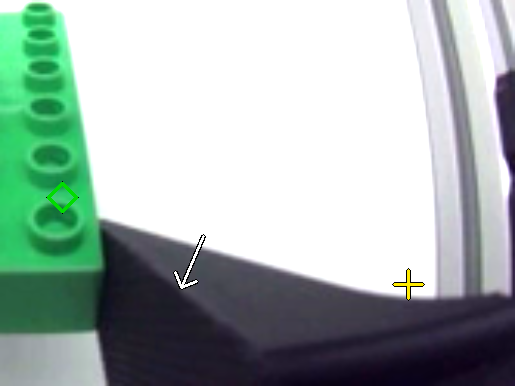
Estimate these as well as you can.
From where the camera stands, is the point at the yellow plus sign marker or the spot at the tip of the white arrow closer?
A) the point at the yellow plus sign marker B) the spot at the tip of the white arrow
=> B) the spot at the tip of the white arrow
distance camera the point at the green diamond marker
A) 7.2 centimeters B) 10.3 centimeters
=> B) 10.3 centimeters
